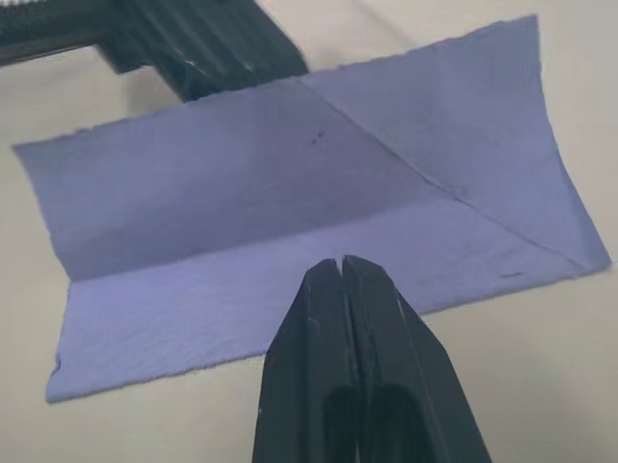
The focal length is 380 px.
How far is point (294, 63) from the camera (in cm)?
9.4
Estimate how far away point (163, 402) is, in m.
0.094
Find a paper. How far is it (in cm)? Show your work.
Position in the image: (415, 163)
Edge pixels: (64, 267), (556, 145)
Size in pixels = √((556 - 64)² + (267 - 145)²) = 507 px
True size ≈ 15.2 cm
Distance = focal length × true size / size in pixels = 380 × 15.2 / 507 = 11.4 cm
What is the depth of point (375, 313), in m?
0.068
